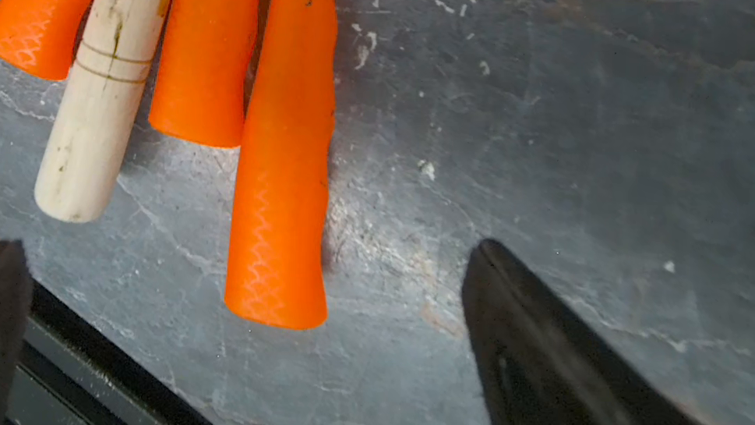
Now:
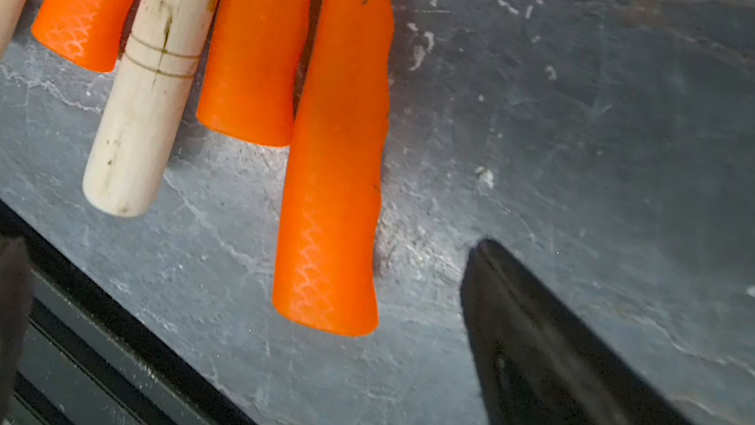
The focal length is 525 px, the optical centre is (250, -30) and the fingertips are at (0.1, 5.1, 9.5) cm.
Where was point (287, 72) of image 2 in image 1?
[237, 74]
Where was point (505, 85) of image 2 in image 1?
[443, 81]
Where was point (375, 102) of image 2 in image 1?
[322, 101]
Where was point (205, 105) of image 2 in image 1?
[157, 109]
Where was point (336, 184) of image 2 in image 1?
[286, 182]
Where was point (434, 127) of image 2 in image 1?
[378, 123]
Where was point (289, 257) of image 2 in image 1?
[240, 255]
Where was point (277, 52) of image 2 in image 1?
[227, 55]
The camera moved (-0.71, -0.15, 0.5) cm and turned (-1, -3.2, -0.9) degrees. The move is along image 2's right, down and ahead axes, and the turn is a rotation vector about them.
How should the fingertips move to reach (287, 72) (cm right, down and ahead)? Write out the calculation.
In image 1: (237, 74)
Lens distortion: small
Without the rotation = (237, 74) rotated by (1, 3.2, 0.9) degrees = (265, 65)
Disparity in x = 265 − 287 = -22 px
Pixels from centre = 265 − 250 = 15 px
Depth = (focal length × move right − pixels from centre × move ahead) ÷ disparity = (525 × (-0.71) − 15 × 0.5) ÷ (-22) = (-372.75 − 7.5) ÷ (-22) = -380.25 ÷ (-22) = 17.3 cm
Right of the camera ≈ 1.2 cm
Down from the camera ≈ 3.1 cm
Offset = (right, down, depth) − fingertips = (1.2, 3.1, 17.3) − (0.1, 5.1, 9.5) = (1.1, -2.0, 7.8) cm
Between the fingers? no
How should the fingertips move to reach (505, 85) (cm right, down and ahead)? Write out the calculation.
In image 1: (443, 81)
Lens distortion: small
Without the rotation = (443, 81) rotated by (1, 3.2, 0.9) degrees = (474, 77)
Disparity in x = 474 − 505 = -31 px
Pixels from centre = 474 − 250 = 224 px
Depth = (focal length × move right − pixels from centre × move ahead) ÷ disparity = (525 × (-0.71) − 224 × 0.5) ÷ (-31) = (-372.75 − 112) ÷ (-31) = -484.75 ÷ (-31) = 15.6 cm
Right of the camera ≈ 7.6 cm
Down from the camera ≈ 3.2 cm
Offset = (right, down, depth) − fingertips = (7.6, 3.2, 15.6) − (0.1, 5.1, 9.5) = (7.5, -1.9, 6.1) cm
Between the fingers? no
